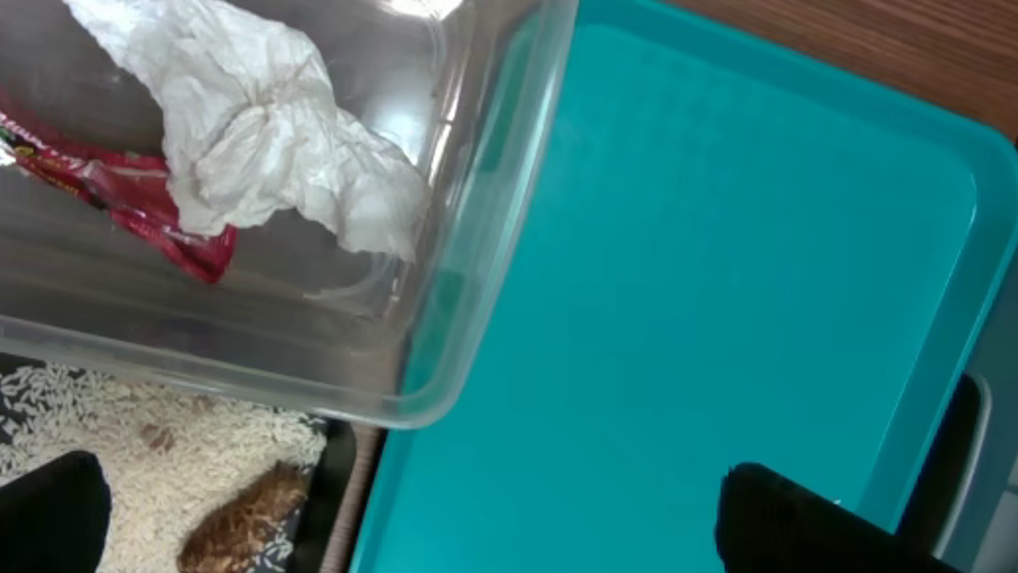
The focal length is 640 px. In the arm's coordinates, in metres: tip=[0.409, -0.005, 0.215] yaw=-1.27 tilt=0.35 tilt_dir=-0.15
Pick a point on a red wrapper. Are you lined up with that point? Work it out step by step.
Red wrapper: at (119, 180)
Where the gripper would land: (341, 267)
Gap right in the picture ≈ -0.090 m
Gap up in the picture ≈ 0.041 m
Picture right, in the arm's axes = (cos(yaw), sin(yaw)) = (cos(-1.27), sin(-1.27)) = (0.296, -0.955)
Picture up, in the arm's axes = (-sin(yaw), cos(yaw)) = (0.955, 0.296)
Move = gap right · picture right + gap up · picture up = -0.090 · (0.296, -0.955) + 0.041 · (0.955, 0.296) = (0.013, 0.098) m
Goal = tip + move = (0.409, -0.005) + (0.013, 0.098) = (0.422, 0.093) m
Distance to move = √(0.013² + 0.098²) = 0.099 m
Lined up (within 0.02 m)? 0.099 ≥ 0.02, so no
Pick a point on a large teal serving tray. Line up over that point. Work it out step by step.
Large teal serving tray: at (778, 211)
Where the gripper would land: (341, 267)
Gap right in the picture ≈ 0.233 m
Gap up in the picture ≈ 0.027 m
Picture right, in the arm's axes = (cos(yaw), sin(yaw)) = (cos(-1.27), sin(-1.27)) = (0.296, -0.955)
Picture up, in the arm's axes = (-sin(yaw), cos(yaw)) = (0.955, 0.296)
Move = gap right · picture right + gap up · picture up = 0.233 · (0.296, -0.955) + 0.027 · (0.955, 0.296) = (0.095, -0.215) m
Goal = tip + move = (0.409, -0.005) + (0.095, -0.215) = (0.504, -0.220) m
Distance to move = √(0.095² + (-0.215)²) = 0.235 m
Lined up to begin with (within 0.02 m)? 0.235 ≥ 0.02, so no
